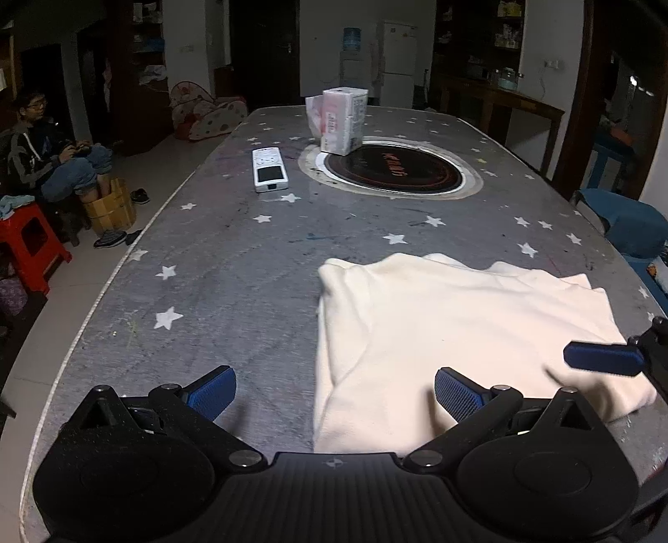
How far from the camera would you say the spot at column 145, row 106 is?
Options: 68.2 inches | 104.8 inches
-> 104.8 inches
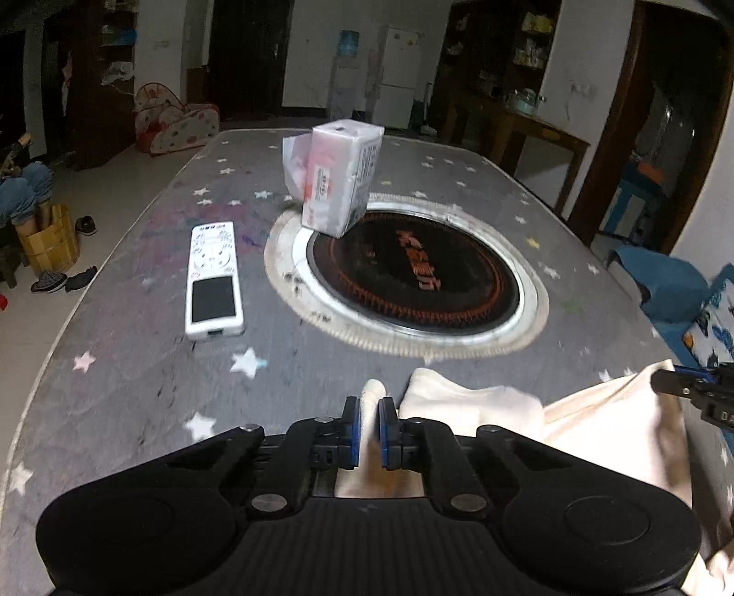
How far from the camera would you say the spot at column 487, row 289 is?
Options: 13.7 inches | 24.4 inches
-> 13.7 inches
